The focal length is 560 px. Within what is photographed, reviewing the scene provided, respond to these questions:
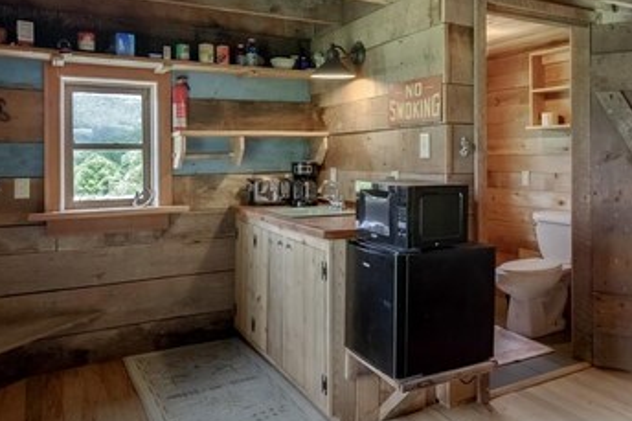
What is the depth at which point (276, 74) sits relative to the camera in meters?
3.58

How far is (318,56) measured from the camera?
3747 mm

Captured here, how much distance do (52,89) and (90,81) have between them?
208 mm

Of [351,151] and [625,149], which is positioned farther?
[351,151]

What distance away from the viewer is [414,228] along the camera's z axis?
2.18 m

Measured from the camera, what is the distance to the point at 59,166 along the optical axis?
11.3ft

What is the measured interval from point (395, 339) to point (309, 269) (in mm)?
676

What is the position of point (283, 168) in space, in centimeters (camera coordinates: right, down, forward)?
(-20, -30, 397)

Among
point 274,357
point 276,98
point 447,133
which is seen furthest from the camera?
point 276,98

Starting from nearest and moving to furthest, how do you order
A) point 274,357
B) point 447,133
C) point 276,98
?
point 447,133
point 274,357
point 276,98

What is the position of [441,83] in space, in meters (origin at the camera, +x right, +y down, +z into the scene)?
(0.61, -0.61, 2.59)

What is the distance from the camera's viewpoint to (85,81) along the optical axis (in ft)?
11.4

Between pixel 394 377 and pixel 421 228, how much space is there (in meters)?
0.58

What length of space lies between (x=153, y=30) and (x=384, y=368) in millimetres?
2543

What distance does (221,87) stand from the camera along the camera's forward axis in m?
3.76

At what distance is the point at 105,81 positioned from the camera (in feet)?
11.4

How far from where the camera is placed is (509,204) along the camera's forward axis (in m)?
4.82

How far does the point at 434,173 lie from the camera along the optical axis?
271 cm

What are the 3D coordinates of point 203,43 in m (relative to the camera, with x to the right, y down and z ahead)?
(-0.69, -1.06, 3.60)

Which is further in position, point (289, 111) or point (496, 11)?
point (289, 111)

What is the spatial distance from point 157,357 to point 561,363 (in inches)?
94.6

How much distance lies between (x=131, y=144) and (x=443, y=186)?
7.14ft

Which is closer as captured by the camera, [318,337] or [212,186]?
[318,337]
